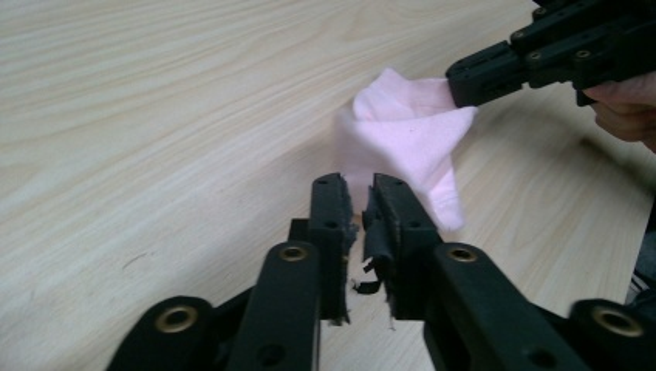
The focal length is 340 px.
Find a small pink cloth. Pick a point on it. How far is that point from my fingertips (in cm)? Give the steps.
Where the fingertips would meet: pixel (356, 207), depth ≈ 11.4 cm
Small pink cloth: pixel (404, 127), depth ≈ 18.0 cm
Ahead = object depth - fingertip depth = 18.0 - 11.4 = 6.6 cm
Right of the fingertips ≈ 3.1 cm
Down from the fingertips ≈ -3.9 cm
Total distance = √(ahead² + right² + down²) = √(6.6² + 3.1² + (-3.9)²) = 8.3 cm
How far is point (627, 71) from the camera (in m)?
0.170
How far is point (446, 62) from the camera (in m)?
0.273
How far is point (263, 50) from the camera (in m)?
0.218
